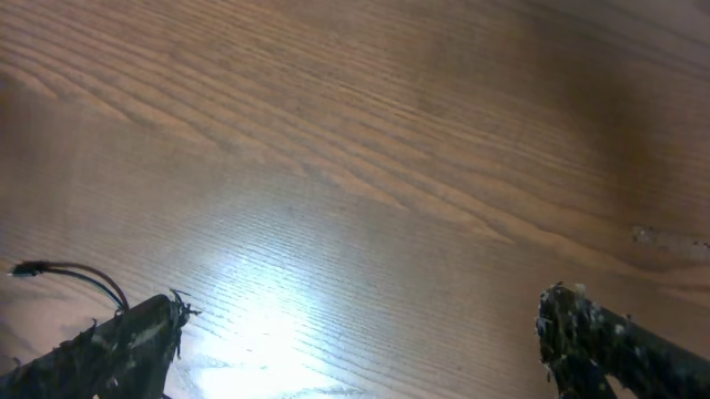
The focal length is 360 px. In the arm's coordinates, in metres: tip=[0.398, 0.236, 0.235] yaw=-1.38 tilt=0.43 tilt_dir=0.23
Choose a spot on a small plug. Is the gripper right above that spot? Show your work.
Small plug: pixel (33, 267)
Where the gripper would land: (357, 236)
Gap right in the image: about -0.313 m
Gap up in the image: about -0.035 m
Image right, in the arm's axes = (cos(yaw), sin(yaw)) = (cos(-1.38), sin(-1.38)) = (0.190, -0.982)
Image up, in the arm's axes = (-sin(yaw), cos(yaw)) = (0.982, 0.190)
Move = gap right * image right + gap up * image up = -0.313 * (0.190, -0.982) + (-0.035) * (0.982, 0.190) = (-0.094, 0.301) m
New position = tip + move = (0.398, 0.236) + (-0.094, 0.301) = (0.304, 0.537) m
Length of the move = sqrt((-0.094)^2 + 0.301^2) = 0.315 m
Lined up (within 0.02 m)? 0.315 >= 0.02, so no
